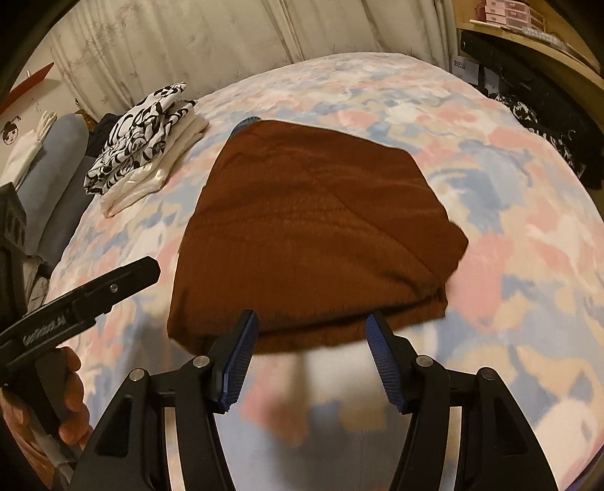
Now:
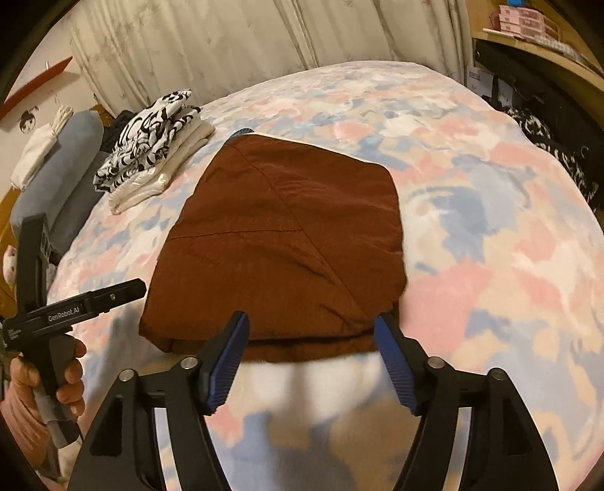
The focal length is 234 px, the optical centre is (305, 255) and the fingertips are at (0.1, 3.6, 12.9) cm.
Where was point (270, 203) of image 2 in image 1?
[307, 185]
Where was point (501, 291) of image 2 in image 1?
[522, 258]
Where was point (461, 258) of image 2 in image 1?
[485, 231]
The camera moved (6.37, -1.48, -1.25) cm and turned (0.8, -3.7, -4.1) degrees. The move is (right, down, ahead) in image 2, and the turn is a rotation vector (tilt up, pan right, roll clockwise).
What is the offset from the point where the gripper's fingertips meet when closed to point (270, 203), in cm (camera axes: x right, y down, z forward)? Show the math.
Match in image 1: (307, 185)
Lens distortion: small
With the camera's turn undone = (307, 185) rotated by (-0.8, 3.7, 4.1) degrees = (327, 189)
Shift in x = 327 - 270 = 57 px
Pixels from centre = 327 - 305 = 22 px
Depth = (focal length * move right - pixels from centre * move ahead) / shift = (234 * 6.37 - 22 * (-1.25)) / 57 = (1490.58 - (-27.5)) / 57 = 1518.08 / 57 = 26.6 cm
Right of the camera = (x - centre x) * depth / focal length = (270 - 305) * 26.6 / 234 = -4.0 cm
Down from the camera = (y - centre y) * depth / focal length = (203 - 255) * 26.6 / 234 = -5.9 cm
From the fingertips = (right, down, depth) - fingertips = (-4.0, -5.9, 26.6) - (0.1, 3.6, 12.9) = (-4.1, -9.5, 13.7) cm
If I closed now, would that point be between the fingertips? no
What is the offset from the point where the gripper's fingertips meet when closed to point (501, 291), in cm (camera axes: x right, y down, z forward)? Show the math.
Match in image 1: (522, 258)
Lens distortion: too large to triangulate
Depth ~ 19.5 cm
Right of the camera ~ 22.7 cm
Down from the camera ~ 4.2 cm
From the fingertips = (right, down, depth) - fingertips = (22.7, 4.2, 19.5) - (0.1, 3.6, 12.9) = (22.6, 0.6, 6.6) cm
If I closed now, would that point be between the fingertips? no
